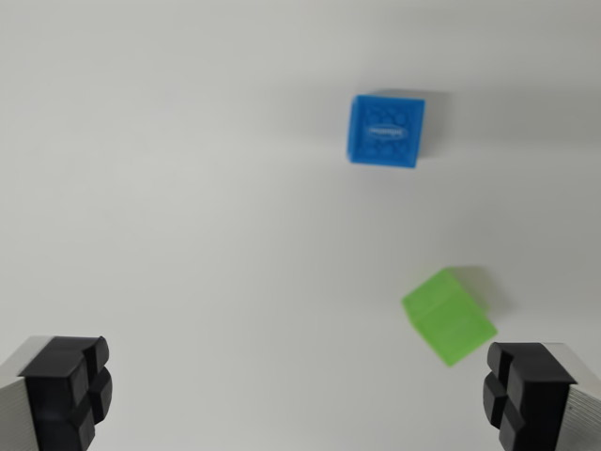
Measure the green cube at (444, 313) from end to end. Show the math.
Physical size ≈ 7.3 cm
Endpoints: (422, 284), (472, 351)
Size in the image = √((472 − 422)² + (351 − 284)²) = 84 px
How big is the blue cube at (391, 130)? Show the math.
Physical size ≈ 5.6 cm
Endpoints: (349, 127), (419, 133)
Size in the image = √((419 − 349)² + (133 − 127)²) = 70 px
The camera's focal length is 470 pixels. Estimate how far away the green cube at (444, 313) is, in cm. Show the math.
Distance = focal length × physical size / size in the image = 470 × 7.3 / 84 = 40.8 cm
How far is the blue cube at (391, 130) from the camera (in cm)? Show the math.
Distance = focal length × physical size / size in the image = 470 × 5.6 / 70 = 37.6 cm
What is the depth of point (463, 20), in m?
0.41
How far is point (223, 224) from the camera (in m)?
0.46
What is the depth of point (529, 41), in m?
0.41
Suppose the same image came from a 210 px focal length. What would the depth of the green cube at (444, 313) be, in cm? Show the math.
Distance = focal length × physical size / size in the image = 210 × 7.3 / 84 = 18.2 cm
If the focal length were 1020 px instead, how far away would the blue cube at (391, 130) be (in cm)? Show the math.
Distance = focal length × physical size / size in the image = 1020 × 5.6 / 70 = 81.6 cm
